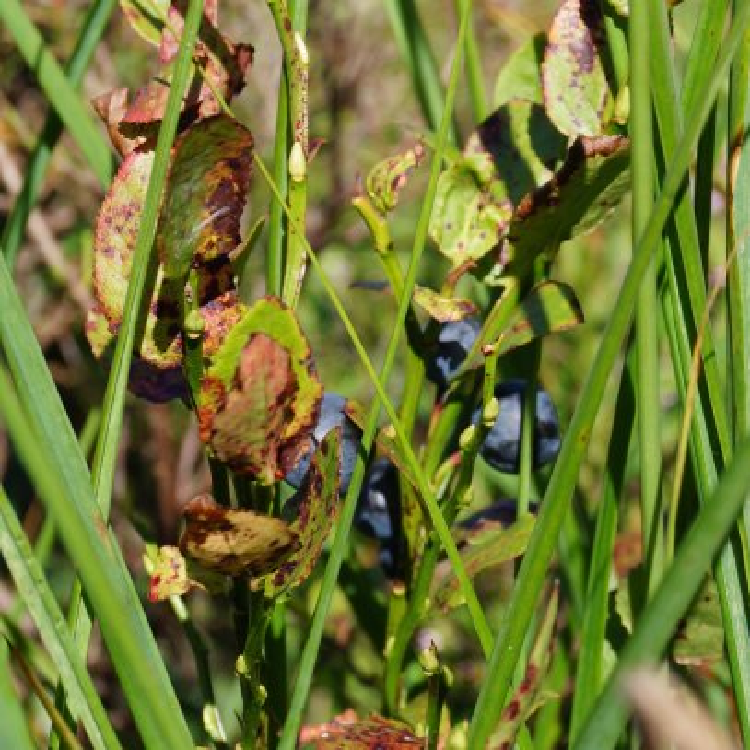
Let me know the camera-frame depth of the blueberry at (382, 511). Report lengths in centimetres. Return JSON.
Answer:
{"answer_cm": 16.4}
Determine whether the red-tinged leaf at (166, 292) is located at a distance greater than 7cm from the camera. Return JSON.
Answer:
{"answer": true}
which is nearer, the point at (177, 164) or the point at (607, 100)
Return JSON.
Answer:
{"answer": "point at (177, 164)"}
